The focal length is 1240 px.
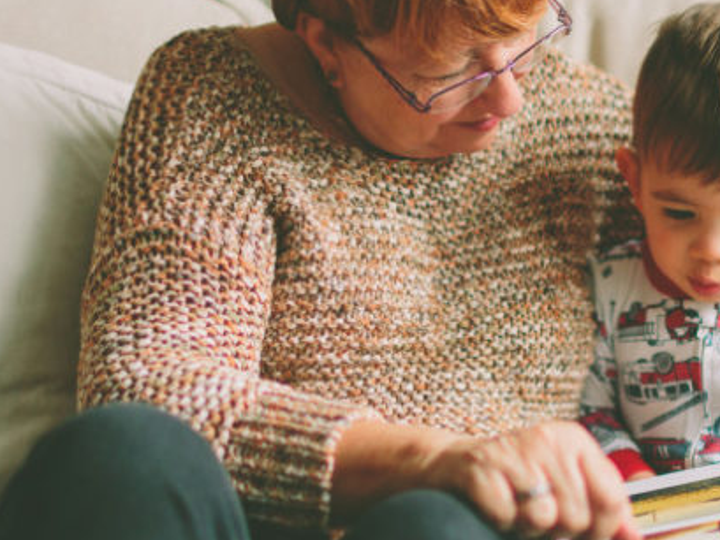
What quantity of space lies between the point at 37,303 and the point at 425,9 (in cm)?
44

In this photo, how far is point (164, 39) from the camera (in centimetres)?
140

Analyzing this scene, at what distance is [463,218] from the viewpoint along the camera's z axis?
110cm

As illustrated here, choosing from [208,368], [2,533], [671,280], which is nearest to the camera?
[2,533]

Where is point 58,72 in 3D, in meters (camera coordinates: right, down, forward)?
(-0.27, -0.18, 1.22)

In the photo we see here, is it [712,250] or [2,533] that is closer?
[2,533]

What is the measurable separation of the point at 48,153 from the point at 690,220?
573mm

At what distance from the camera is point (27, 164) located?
116cm

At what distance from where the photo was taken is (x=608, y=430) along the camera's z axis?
3.73 feet

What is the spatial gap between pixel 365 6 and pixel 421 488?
0.37 meters

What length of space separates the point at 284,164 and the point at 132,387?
23 centimetres

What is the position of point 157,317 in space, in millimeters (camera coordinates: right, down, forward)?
(-150, 37, 968)

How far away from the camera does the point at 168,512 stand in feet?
2.44

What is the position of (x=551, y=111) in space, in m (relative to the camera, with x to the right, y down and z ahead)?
(0.18, -0.15, 1.15)

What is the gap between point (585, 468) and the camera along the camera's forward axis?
0.80 m

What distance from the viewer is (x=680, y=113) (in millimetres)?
1030

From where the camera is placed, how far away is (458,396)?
3.54 feet

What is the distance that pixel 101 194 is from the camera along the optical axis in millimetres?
1188

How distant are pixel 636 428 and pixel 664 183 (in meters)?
0.24

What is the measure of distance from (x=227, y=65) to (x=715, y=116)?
411 millimetres

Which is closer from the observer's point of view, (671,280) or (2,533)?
(2,533)

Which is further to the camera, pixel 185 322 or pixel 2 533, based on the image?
pixel 185 322

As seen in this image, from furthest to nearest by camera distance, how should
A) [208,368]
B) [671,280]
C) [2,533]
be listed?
1. [671,280]
2. [208,368]
3. [2,533]
